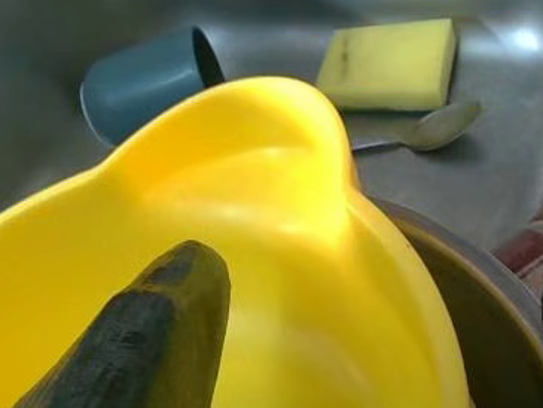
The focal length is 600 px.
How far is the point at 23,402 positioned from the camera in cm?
6.5

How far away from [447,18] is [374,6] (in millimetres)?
55

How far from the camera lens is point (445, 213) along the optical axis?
0.362 meters

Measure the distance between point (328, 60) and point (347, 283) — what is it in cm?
36.3

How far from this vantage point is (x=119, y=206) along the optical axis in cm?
13.1

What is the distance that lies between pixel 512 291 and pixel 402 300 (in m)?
0.039

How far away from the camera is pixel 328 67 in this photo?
0.446 m

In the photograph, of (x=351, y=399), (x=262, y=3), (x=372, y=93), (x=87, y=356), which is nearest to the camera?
(x=87, y=356)

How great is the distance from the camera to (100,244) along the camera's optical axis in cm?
13.3

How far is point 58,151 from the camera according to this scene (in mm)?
470

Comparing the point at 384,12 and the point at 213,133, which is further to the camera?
the point at 384,12

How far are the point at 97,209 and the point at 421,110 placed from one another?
1.059 feet

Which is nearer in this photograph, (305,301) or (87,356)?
(87,356)

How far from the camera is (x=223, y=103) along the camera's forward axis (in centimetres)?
12.8

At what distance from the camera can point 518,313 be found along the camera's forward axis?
0.109 meters

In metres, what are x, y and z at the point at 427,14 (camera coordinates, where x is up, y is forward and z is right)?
(0.136, 0.427, 0.112)

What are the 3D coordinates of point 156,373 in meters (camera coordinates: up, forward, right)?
(-0.019, 0.068, -0.013)

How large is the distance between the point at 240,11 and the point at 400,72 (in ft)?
0.511

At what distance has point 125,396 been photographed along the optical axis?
0.205 ft

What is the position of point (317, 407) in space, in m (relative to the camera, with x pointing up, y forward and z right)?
(-0.043, 0.124, 0.010)

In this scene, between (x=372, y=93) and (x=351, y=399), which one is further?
(x=372, y=93)

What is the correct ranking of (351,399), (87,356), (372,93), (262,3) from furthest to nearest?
(262,3), (372,93), (351,399), (87,356)
